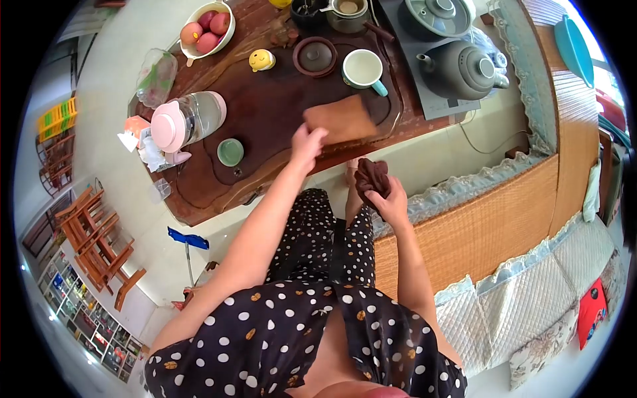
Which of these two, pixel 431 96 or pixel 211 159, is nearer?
pixel 431 96

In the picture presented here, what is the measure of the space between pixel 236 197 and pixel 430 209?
31.04 inches

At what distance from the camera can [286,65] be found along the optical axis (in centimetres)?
43.3

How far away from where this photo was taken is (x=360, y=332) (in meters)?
0.192

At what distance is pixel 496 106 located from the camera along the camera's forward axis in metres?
0.743

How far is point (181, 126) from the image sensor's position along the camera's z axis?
317mm

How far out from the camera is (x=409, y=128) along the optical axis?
1.727 feet

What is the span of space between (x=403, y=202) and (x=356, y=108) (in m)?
0.245

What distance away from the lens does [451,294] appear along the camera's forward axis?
0.913 metres

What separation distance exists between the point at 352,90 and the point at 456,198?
0.683m

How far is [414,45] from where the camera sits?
0.365 metres

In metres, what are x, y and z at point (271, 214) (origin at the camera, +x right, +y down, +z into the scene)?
(-0.092, 0.022, 0.341)

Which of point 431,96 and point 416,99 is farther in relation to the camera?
point 416,99

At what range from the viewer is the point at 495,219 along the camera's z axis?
680 mm

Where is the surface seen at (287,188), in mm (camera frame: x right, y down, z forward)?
(-69, -26, 370)

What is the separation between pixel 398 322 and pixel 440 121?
55.2 centimetres

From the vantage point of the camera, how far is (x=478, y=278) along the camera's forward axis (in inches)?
33.34

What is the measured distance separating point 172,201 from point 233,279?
732 millimetres

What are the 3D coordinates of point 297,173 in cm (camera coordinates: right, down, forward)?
(-5.1, -5.5, 38.1)

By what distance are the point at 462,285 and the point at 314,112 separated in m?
1.156
